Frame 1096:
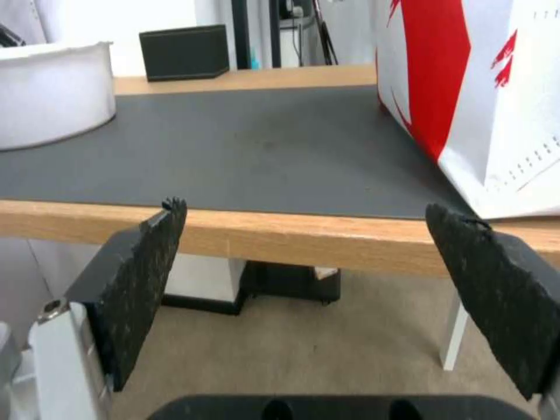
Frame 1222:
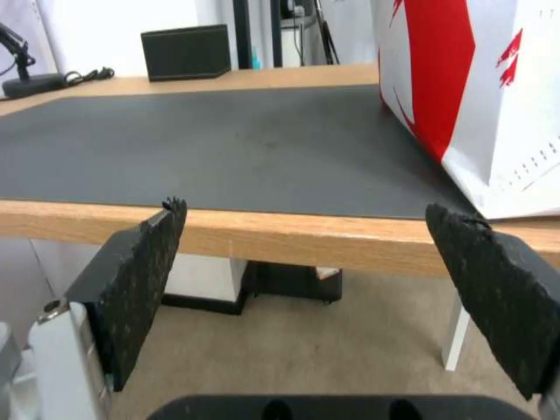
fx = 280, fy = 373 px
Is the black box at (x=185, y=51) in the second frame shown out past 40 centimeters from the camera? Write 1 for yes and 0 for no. 1
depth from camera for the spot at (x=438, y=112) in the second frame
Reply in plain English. Measured from the camera, the spot at (x=438, y=112) in the second frame is 22.0 centimeters away.
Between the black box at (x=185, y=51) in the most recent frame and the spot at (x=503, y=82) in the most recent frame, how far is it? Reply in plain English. Between the spot at (x=503, y=82) in the most recent frame and the black box at (x=185, y=51) in the most recent frame, the distance is 73.3 centimeters.
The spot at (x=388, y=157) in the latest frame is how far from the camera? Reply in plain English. The camera is separated from the spot at (x=388, y=157) in the latest frame by 29.3 centimeters.
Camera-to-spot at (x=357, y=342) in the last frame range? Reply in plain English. The spot at (x=357, y=342) in the last frame is at a depth of 114.7 centimeters.
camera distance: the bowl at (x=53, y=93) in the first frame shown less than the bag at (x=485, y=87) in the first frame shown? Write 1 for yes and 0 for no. 0
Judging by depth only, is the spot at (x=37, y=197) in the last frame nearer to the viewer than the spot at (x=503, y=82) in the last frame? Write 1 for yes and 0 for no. 0
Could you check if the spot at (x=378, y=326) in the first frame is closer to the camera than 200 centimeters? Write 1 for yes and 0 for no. 1
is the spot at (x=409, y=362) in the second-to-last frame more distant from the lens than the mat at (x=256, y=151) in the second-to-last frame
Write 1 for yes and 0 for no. 1
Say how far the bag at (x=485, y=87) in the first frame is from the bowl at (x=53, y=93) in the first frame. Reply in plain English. A string stretched from the bag at (x=485, y=87) in the first frame to the bowl at (x=53, y=93) in the first frame would measure 49.2 centimeters.
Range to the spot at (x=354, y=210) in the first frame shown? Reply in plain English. The distance from the camera to the spot at (x=354, y=210) in the first frame shown comes out to 22.5 centimeters.
